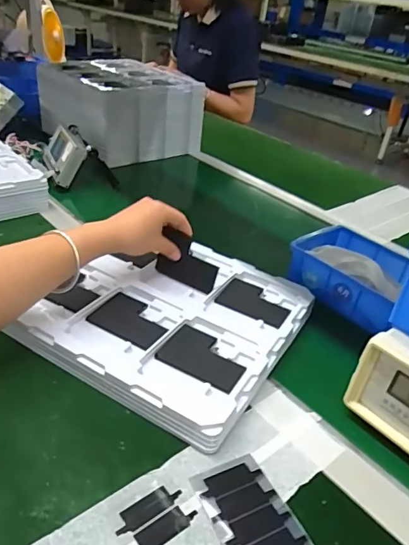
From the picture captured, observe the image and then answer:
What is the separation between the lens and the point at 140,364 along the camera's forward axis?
448 mm

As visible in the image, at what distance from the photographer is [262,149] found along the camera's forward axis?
1392 mm

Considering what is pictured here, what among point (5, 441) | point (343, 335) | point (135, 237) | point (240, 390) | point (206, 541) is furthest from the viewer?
point (343, 335)

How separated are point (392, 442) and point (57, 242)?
391mm

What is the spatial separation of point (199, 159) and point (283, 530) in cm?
93.7

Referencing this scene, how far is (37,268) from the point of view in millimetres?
436

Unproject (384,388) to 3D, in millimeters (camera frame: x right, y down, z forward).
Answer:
(172, 112, 427)

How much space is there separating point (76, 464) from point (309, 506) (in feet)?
0.66

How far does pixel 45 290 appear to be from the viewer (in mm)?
450

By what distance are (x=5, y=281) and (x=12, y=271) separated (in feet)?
0.04

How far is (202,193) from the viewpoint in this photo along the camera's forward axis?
1.06 m

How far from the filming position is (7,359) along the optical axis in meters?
0.47

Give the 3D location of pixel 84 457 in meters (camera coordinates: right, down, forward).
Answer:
(-0.106, 0.163, 0.382)

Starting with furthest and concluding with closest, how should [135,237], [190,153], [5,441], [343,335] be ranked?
[190,153] > [343,335] > [135,237] > [5,441]

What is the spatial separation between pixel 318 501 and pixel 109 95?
870 millimetres

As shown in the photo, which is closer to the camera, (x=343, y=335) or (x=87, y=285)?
(x=87, y=285)

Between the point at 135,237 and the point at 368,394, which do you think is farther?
the point at 135,237

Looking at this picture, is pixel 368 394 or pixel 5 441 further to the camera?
pixel 368 394

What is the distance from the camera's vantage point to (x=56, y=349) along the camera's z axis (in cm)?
45.9

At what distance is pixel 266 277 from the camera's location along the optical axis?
0.62m

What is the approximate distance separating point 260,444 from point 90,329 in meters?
0.22

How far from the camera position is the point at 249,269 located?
0.62 m

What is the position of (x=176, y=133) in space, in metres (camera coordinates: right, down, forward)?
(-0.069, -0.337, 1.076)
